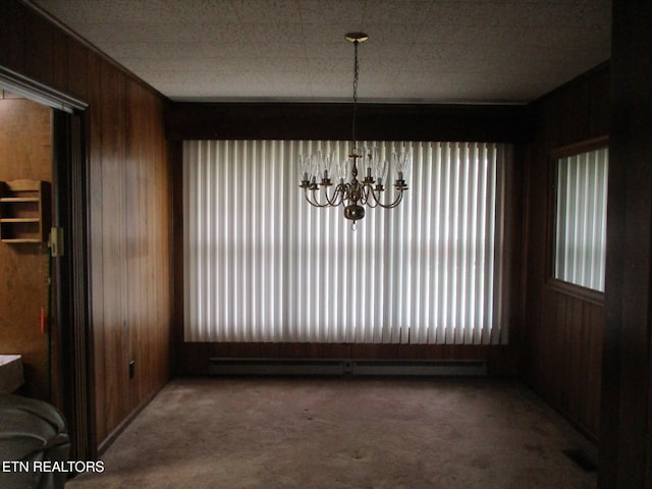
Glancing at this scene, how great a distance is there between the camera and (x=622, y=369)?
72.1 inches

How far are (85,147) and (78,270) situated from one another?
2.38 feet

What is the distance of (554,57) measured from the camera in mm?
3031

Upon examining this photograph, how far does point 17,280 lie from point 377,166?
2398 millimetres

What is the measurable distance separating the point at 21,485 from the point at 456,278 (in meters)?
3.84

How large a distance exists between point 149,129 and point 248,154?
2.91ft

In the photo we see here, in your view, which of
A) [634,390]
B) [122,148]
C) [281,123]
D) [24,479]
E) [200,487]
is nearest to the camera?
[24,479]

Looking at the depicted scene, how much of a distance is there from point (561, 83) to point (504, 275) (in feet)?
5.68

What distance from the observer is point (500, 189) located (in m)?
4.43

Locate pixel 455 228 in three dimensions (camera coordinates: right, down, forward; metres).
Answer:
(1.20, -0.15, 4.42)

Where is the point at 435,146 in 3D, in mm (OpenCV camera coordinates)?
(1000, -897, 4379)

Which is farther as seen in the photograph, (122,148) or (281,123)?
(281,123)

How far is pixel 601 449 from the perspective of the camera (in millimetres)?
1982

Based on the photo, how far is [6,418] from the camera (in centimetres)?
117

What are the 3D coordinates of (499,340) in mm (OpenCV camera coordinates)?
(1635, 906, 4516)

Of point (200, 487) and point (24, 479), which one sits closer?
point (24, 479)

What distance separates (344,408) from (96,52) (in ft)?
10.1

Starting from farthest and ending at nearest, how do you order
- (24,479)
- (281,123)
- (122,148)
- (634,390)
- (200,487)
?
(281,123)
(122,148)
(200,487)
(634,390)
(24,479)

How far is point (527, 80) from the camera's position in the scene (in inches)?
141

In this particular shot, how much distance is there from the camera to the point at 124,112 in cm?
341

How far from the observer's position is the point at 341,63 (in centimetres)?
319

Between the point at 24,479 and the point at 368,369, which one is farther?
the point at 368,369

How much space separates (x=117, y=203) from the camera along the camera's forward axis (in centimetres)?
330
